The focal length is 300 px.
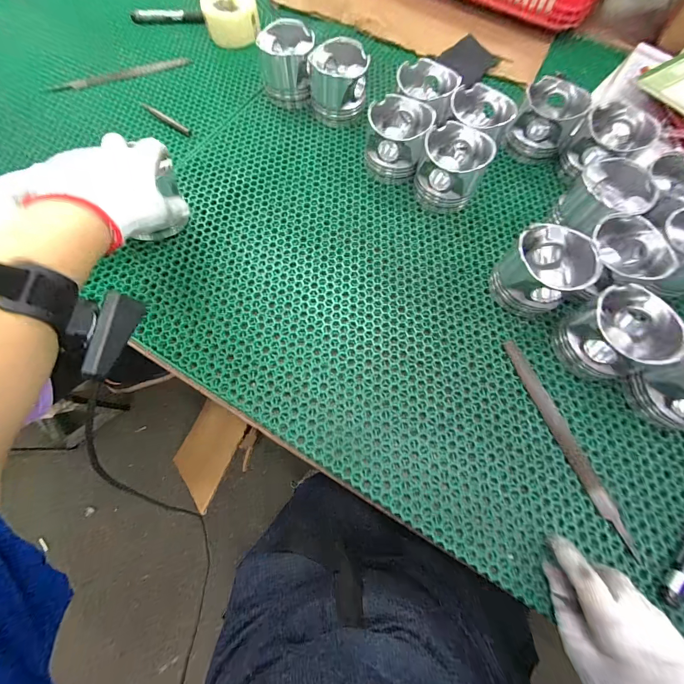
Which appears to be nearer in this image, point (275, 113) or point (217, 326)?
point (217, 326)

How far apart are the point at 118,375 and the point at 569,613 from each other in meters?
1.133

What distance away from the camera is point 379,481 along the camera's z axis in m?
0.315

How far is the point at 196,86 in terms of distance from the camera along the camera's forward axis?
0.522m

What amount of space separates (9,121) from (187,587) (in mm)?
1092

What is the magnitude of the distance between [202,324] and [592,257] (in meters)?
0.456

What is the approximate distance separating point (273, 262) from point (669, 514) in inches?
20.42

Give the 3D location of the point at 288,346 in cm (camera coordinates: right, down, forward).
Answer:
(-6.5, 0.6, 36.4)

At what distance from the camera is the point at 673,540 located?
0.297 m

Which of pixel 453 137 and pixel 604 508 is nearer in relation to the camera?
pixel 604 508

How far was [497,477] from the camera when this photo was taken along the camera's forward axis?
1.044 ft

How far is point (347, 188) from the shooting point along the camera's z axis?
1.477ft

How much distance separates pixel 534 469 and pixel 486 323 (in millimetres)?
171

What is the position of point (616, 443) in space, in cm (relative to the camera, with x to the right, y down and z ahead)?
(30.1, 11.1, 33.0)

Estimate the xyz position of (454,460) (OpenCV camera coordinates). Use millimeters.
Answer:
(121, 127, 324)

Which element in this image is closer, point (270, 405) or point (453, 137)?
point (270, 405)

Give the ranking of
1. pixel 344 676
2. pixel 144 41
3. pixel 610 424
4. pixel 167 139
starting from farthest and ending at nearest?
pixel 144 41, pixel 167 139, pixel 610 424, pixel 344 676

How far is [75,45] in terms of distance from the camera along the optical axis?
544 mm

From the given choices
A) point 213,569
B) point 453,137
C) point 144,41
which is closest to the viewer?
point 453,137

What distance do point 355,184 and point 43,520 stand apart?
1.196 meters

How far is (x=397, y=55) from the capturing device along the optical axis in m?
0.547

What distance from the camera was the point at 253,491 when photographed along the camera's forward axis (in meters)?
0.855

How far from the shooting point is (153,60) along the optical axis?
54.5 cm
